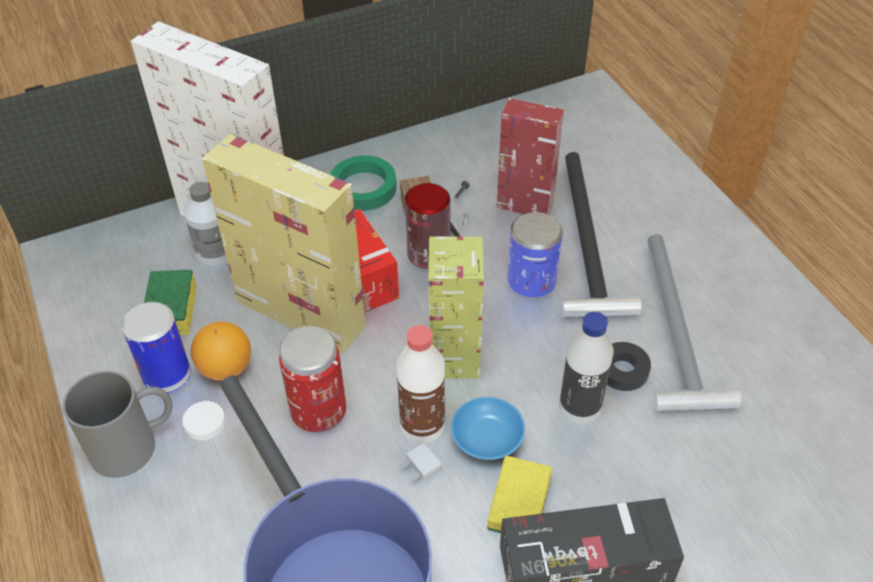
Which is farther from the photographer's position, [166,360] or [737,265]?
[737,265]

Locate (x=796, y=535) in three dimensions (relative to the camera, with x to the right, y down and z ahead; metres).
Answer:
(0.434, 0.294, 1.164)

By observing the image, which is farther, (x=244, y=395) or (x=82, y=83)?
(x=82, y=83)

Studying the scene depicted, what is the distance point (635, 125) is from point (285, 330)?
725mm

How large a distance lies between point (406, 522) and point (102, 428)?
379 millimetres

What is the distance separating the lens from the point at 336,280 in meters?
1.24

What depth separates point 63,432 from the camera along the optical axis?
7.683 ft

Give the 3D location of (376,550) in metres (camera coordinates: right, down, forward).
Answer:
(-0.072, 0.310, 1.151)

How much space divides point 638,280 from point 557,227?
0.17m

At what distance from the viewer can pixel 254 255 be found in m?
1.30

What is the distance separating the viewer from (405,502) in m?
1.07

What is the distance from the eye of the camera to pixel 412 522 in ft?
3.54

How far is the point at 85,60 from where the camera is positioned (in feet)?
11.03

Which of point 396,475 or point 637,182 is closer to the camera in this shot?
point 396,475

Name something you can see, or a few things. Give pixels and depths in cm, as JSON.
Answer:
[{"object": "bowl", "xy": [487, 427], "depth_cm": 126.5}]

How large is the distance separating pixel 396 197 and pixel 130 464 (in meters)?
0.60

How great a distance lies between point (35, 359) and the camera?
2.49m

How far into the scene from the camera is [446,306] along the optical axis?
121.0cm
